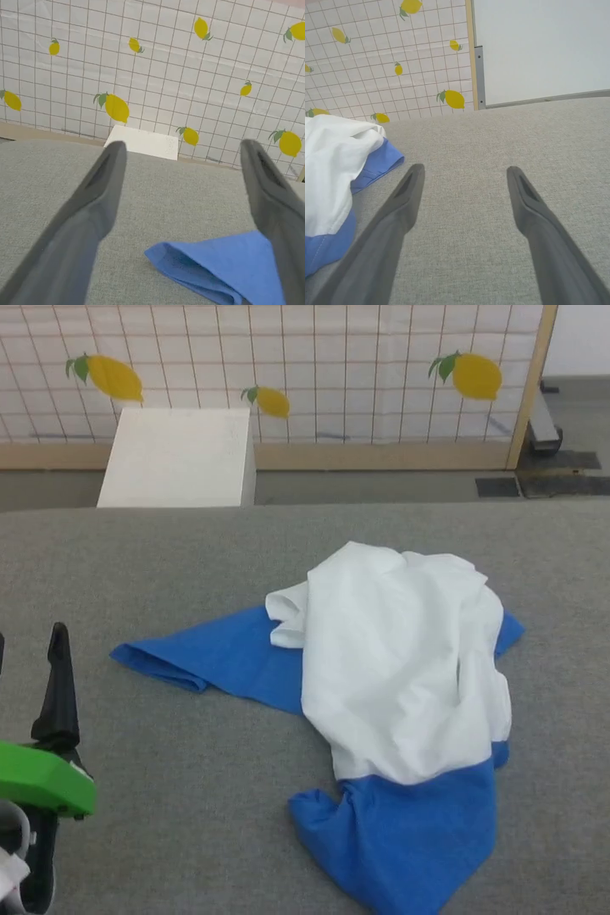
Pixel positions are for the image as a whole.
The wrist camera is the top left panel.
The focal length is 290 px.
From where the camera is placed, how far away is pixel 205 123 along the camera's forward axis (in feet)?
3.120

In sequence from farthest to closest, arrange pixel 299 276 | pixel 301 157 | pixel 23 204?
pixel 301 157 → pixel 23 204 → pixel 299 276

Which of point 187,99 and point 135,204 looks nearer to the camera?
point 135,204

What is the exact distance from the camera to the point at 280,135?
946 millimetres

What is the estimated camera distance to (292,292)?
3.08 inches

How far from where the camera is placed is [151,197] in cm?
37.3

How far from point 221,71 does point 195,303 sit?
726mm

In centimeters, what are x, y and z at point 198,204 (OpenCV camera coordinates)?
(5.8, 6.5, 37.4)

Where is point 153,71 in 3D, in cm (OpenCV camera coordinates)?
(0.3, -24.8, 87.5)

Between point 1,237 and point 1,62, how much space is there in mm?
776

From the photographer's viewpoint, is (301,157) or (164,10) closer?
(164,10)

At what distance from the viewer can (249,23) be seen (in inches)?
30.68

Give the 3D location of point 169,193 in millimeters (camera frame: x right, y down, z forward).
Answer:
(23, 53, 385)

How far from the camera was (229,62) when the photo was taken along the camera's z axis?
840 mm

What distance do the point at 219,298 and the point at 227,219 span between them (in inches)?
4.30

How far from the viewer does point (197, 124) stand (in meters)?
0.956

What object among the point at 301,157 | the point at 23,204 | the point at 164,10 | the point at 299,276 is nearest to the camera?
the point at 299,276

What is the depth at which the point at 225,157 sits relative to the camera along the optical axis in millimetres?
1012

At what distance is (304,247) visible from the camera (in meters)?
0.078

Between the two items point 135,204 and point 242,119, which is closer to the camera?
point 135,204

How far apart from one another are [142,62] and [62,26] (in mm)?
249

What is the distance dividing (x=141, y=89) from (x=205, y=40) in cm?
24.6
